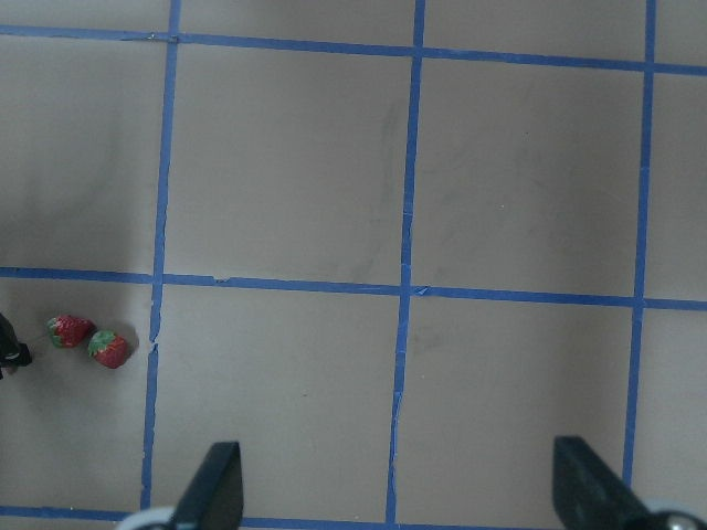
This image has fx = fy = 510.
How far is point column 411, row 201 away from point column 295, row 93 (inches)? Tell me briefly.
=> That's roughly 6.2 inches.
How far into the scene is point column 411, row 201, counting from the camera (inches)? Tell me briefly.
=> Somewhere near 20.1 inches.
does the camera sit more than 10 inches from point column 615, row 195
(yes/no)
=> yes
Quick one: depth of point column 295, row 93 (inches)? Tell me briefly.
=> 20.0 inches from the camera.
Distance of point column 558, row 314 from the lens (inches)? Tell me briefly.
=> I'd say 20.2 inches.
